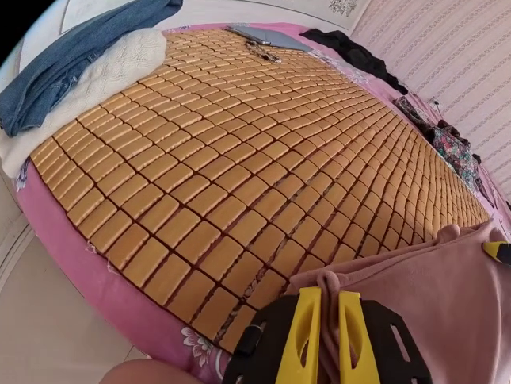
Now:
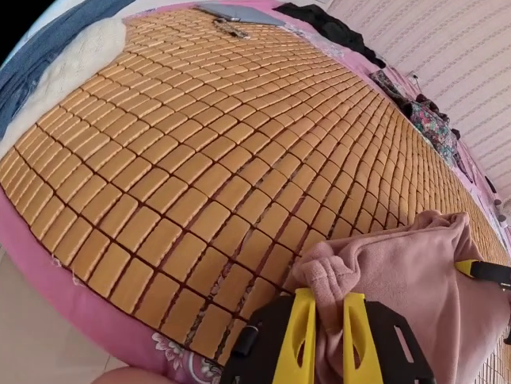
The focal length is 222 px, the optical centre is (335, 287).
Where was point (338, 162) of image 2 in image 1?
[367, 182]
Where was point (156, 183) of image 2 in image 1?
[197, 188]
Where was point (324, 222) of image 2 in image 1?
[354, 238]
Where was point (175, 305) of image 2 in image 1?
[209, 302]
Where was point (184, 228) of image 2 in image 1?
[223, 232]
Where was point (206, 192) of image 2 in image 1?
[244, 201]
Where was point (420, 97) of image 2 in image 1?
[441, 122]
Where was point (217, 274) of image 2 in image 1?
[252, 277]
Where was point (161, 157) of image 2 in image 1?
[202, 165]
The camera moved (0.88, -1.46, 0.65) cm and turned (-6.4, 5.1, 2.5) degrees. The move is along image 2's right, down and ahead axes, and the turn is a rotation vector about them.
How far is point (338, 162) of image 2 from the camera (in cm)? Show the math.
Same point in image 1: (367, 182)
Lens distortion: too large to triangulate
Estimated depth ≈ 30.5 cm
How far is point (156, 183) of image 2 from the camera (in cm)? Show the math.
Same point in image 1: (197, 188)
Lens distortion: too large to triangulate
Estimated depth ≈ 15.2 cm
